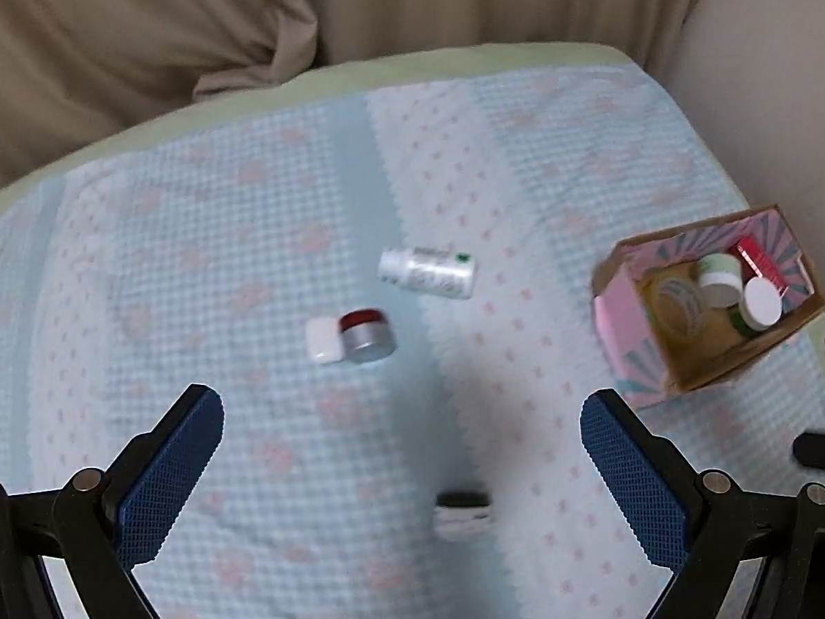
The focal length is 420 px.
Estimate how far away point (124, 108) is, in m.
0.71
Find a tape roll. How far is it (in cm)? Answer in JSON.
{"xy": [677, 299], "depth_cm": 47.6}
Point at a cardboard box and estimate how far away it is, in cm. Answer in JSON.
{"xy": [742, 358], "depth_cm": 35.6}
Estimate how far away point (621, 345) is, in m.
0.45
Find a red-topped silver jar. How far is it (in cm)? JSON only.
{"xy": [365, 336], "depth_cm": 45.7}
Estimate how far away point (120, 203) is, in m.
0.62
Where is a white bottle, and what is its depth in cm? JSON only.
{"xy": [428, 271], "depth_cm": 49.4}
